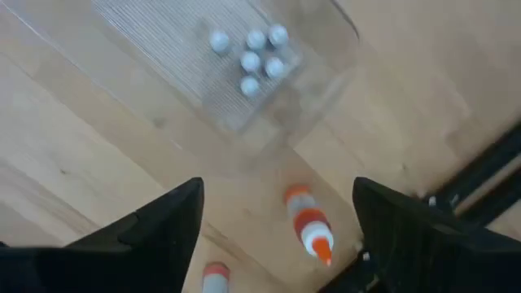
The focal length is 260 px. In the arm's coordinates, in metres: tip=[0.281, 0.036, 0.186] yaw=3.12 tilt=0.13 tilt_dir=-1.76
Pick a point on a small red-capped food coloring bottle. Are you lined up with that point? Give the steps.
Small red-capped food coloring bottle: pixel (312, 226)
Spot straight below the gripper: (266, 122)
Error right in the picture: about 0.040 m
Error up in the picture: about -0.085 m
Picture right, in the arm's axes = (cos(yaw), sin(yaw)) = (cos(3.12), sin(3.12)) = (-1.000, 0.022)
Picture up, in the arm's axes = (-sin(yaw), cos(yaw)) = (-0.022, -1.000)
Move = error right * picture right + error up * picture up = 0.040 * (-1.000, 0.022) + (-0.085) * (-0.022, -1.000) = (-0.038, 0.086) m
Goal = tip + move = (0.281, 0.036) + (-0.038, 0.086) = (0.243, 0.122) m
Distance to move = sqrt((-0.038)^2 + 0.086^2) = 0.094 m
Lined up (within 0.02 m)? 0.094 >= 0.02, so no
